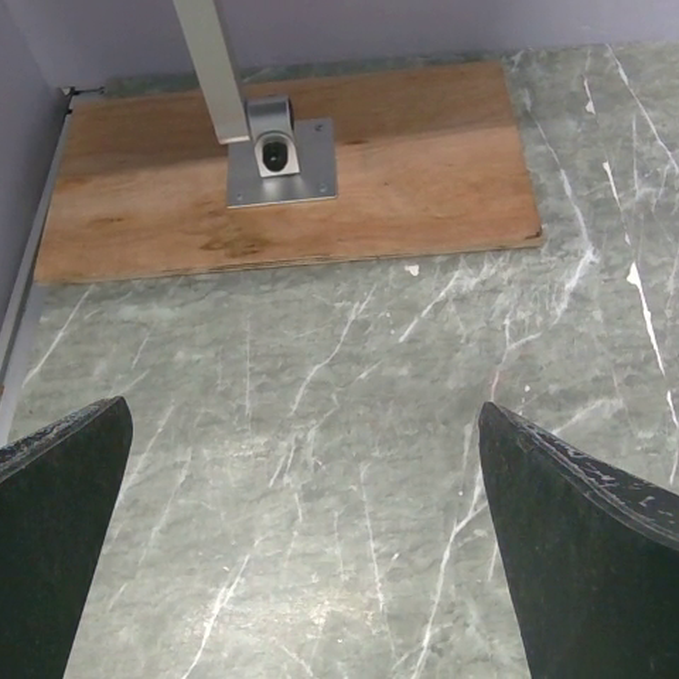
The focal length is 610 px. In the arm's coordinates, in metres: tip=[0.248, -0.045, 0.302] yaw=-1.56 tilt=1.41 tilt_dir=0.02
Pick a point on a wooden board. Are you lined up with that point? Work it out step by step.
Wooden board: at (434, 180)
Spot straight below the gripper: (348, 589)
Error right in the picture ≈ 0.081 m
Error up in the picture ≈ 0.338 m
Picture right, in the arm's axes = (cos(yaw), sin(yaw)) = (cos(-1.56), sin(-1.56)) = (0.011, -1.000)
Picture up, in the arm's axes = (-sin(yaw), cos(yaw)) = (1.000, 0.011)
Move = error right × picture right + error up × picture up = 0.081 × (0.011, -1.000) + 0.338 × (1.000, 0.011) = (0.339, -0.077) m
Target = tip + move = (0.248, -0.045) + (0.339, -0.077) = (0.587, -0.122) m
Length of the move = √(0.339² + (-0.077)²) = 0.348 m
Lined up (within 0.02 m)? 0.348 ≥ 0.02, so no
